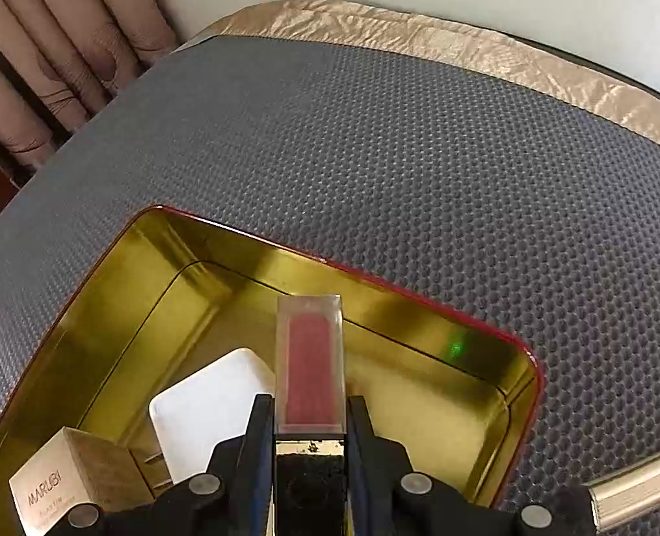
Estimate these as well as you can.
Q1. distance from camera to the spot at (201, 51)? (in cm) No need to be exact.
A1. In camera coordinates, the spot at (201, 51) has a depth of 38 centimeters.

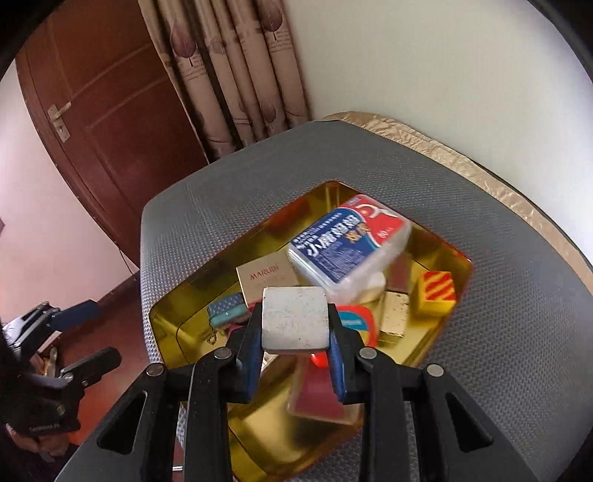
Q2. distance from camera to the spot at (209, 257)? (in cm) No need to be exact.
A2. In camera coordinates, the spot at (209, 257) has a depth of 27 centimeters.

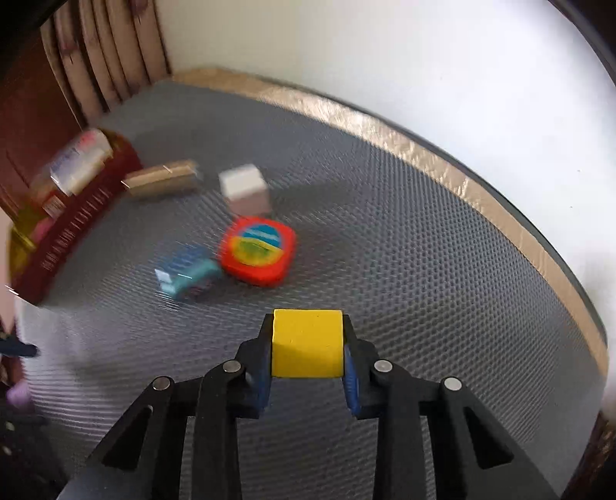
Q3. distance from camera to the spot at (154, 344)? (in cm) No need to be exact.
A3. In camera coordinates, the spot at (154, 344) has a depth of 14 centimeters.

